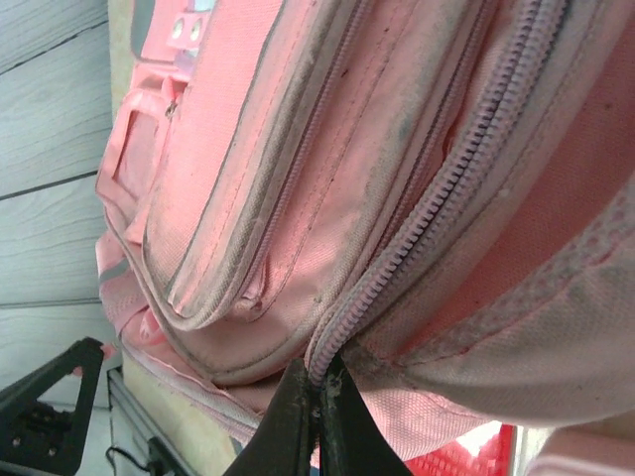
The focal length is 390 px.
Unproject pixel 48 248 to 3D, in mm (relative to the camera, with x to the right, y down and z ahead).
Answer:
(-427, 17, 605)

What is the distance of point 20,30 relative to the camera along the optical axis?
53.9 centimetres

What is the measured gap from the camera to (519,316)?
0.340ft

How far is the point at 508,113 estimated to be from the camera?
0.086 m

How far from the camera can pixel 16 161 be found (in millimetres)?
563

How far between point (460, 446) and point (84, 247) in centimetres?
63.8

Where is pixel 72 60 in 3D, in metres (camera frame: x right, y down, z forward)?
(-0.370, -0.265, 0.577)

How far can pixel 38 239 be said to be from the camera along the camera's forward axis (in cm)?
59.5

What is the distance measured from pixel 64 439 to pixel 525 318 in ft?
0.909

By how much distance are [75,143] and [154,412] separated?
42.5cm

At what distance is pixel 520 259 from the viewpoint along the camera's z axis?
10.7 centimetres

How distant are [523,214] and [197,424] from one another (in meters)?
0.453

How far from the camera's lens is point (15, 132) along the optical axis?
21.88 inches

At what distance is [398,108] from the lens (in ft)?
0.341

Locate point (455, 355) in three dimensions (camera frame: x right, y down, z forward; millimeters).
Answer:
(39, 33, 109)

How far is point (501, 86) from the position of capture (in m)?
0.085

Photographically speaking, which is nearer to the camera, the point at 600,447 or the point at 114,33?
the point at 600,447

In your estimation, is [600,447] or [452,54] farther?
[600,447]

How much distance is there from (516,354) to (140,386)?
1.997ft

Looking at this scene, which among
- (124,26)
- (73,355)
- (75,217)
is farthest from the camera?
(75,217)

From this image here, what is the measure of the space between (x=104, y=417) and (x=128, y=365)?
6.97 inches

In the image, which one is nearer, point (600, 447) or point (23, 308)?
point (600, 447)

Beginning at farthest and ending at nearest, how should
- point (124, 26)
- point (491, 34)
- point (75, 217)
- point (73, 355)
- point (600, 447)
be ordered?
point (75, 217) > point (124, 26) > point (73, 355) > point (600, 447) > point (491, 34)
